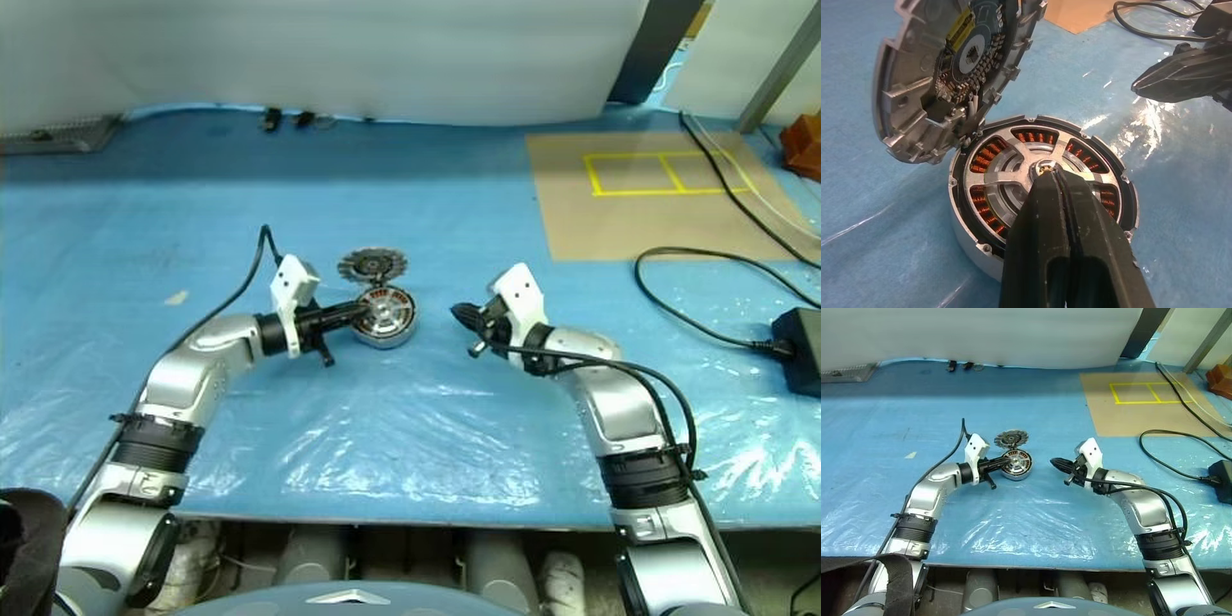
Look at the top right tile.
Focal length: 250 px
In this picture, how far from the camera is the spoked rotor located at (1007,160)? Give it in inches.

about 5.2 in

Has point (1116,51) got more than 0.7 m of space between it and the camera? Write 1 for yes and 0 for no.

0

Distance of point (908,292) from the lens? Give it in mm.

about 109 mm

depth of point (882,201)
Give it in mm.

about 134 mm

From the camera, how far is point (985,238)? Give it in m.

about 0.106 m

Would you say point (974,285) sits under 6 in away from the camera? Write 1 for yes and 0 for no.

1

